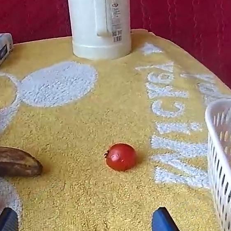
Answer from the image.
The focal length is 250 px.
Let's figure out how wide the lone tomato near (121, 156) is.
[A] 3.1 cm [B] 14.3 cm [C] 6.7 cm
A
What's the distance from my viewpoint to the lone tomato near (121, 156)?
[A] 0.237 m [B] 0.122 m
A
